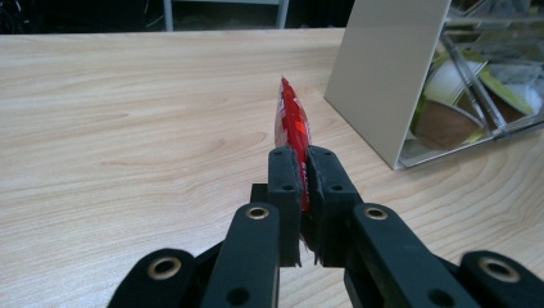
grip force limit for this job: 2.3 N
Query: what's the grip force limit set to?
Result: 2.3 N
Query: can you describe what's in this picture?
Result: a black two-fingered gripper is reaching over a light wood-grain table. it has a thin red packet between its fingers. to the right there's a pale container with clear compartments that hold some items.
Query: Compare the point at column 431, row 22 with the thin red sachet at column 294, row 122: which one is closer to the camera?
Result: thin red sachet at column 294, row 122
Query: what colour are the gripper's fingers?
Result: the gripper's fingers are black.
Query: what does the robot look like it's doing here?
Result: it looks like it's gripping a thin packet over the table.
